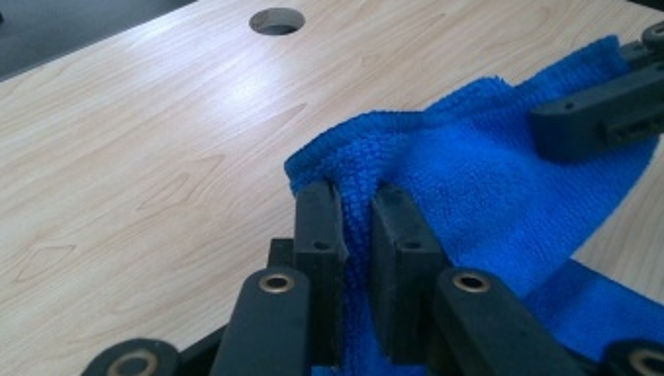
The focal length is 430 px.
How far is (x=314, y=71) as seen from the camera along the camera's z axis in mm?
329

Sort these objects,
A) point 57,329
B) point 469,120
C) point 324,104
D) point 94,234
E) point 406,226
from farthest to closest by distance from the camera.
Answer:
point 324,104 > point 94,234 > point 57,329 > point 469,120 > point 406,226

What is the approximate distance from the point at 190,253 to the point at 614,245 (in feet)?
0.733

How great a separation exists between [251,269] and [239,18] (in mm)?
258

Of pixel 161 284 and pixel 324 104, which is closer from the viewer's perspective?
pixel 161 284

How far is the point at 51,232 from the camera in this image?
8.91 inches

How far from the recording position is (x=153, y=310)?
0.653 ft

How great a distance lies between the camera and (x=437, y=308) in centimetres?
6.7

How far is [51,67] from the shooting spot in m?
0.327

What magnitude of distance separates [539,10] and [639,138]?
30.7cm

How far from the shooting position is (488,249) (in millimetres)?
127

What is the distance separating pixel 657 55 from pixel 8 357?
287 mm

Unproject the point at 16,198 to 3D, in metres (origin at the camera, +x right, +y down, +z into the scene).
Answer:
(-0.188, 0.006, 0.240)

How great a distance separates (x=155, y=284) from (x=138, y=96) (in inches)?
6.33

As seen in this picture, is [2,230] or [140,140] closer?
[2,230]

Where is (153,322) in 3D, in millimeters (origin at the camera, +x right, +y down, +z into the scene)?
(-84, 64, 195)

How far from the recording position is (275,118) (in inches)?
11.48

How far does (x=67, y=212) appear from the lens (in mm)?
235

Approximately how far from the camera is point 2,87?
310mm

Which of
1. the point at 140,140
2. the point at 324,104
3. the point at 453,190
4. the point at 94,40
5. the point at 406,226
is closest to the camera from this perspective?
the point at 406,226

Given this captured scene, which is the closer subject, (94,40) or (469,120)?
(469,120)

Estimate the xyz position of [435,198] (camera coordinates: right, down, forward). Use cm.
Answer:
(2.7, 0.3, 11.2)

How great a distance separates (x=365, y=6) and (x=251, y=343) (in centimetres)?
39.1
